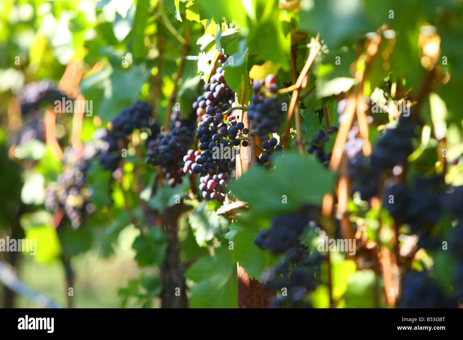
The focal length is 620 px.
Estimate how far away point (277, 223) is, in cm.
60.3
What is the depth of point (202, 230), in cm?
108.0
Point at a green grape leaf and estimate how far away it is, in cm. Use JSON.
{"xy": [248, 245], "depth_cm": 85.0}
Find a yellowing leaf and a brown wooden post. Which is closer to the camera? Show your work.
Yellowing leaf: pixel (263, 70), depth ≈ 74.0 cm
Brown wooden post: pixel (244, 281), depth ≈ 91.1 cm
Comparison: 74.0 < 91.1
Answer: yellowing leaf
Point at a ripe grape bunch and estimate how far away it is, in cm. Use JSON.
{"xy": [216, 148], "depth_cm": 89.6}
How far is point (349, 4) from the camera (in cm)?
57.7
